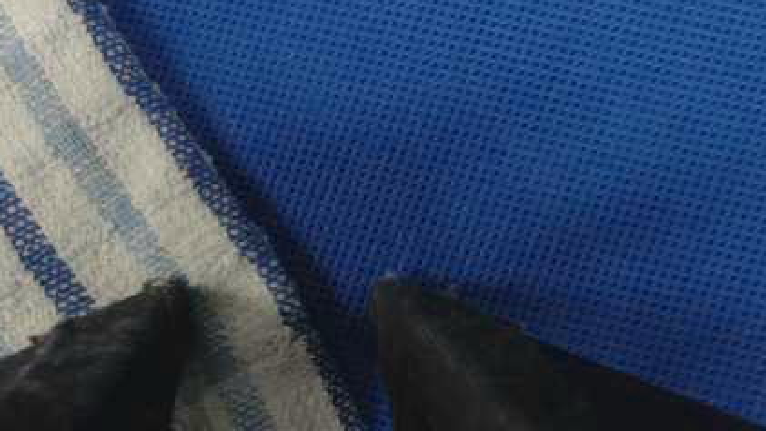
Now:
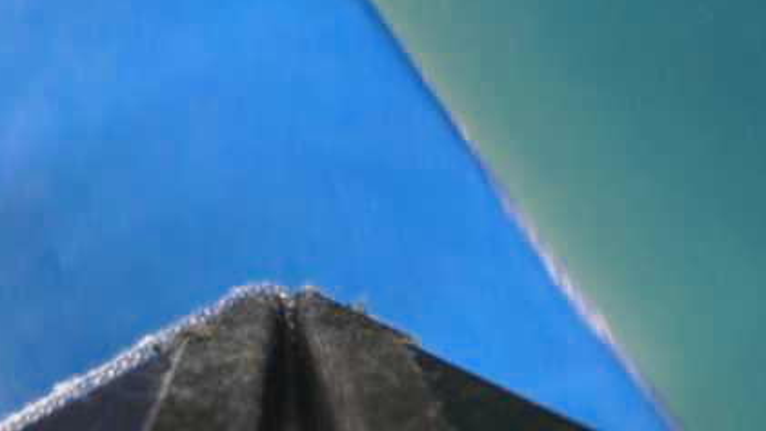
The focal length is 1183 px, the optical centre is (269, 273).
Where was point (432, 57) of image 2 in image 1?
out of view
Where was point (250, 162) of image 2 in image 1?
out of view
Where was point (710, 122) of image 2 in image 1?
out of view
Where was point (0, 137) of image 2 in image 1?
out of view
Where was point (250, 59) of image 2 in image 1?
out of view
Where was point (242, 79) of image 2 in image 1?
out of view
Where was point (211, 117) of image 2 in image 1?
out of view
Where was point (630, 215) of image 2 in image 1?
out of view
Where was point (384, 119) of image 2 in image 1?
out of view
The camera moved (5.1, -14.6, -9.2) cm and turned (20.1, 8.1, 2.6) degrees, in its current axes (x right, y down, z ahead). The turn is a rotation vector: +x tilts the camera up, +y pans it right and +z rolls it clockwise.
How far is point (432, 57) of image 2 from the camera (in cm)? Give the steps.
In image 1: out of view, so can't triangulate
Depth ≈ 37.0 cm
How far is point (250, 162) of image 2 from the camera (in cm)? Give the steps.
In image 1: out of view, so can't triangulate
Depth ≈ 35.2 cm
